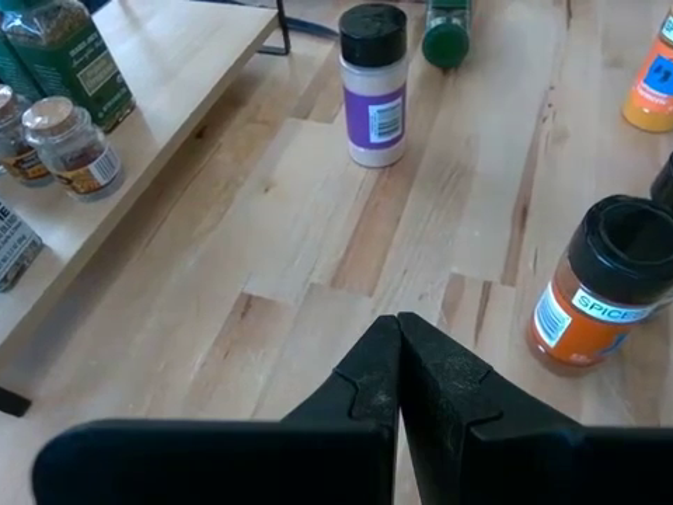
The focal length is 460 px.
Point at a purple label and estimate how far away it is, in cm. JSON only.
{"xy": [376, 112], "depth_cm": 32.7}
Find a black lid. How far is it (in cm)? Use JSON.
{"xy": [372, 21], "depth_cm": 29.2}
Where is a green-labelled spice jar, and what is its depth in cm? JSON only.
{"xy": [52, 32], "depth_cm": 29.3}
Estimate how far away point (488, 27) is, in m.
0.487
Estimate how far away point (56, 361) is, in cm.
29.2
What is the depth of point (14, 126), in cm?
29.0
